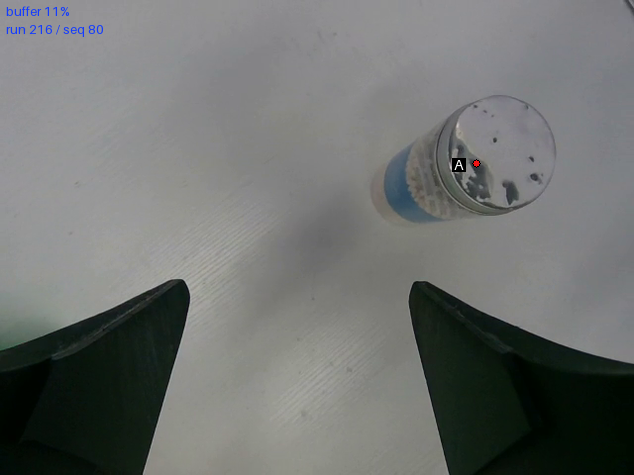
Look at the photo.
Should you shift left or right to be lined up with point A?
right
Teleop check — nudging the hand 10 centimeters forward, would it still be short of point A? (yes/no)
no
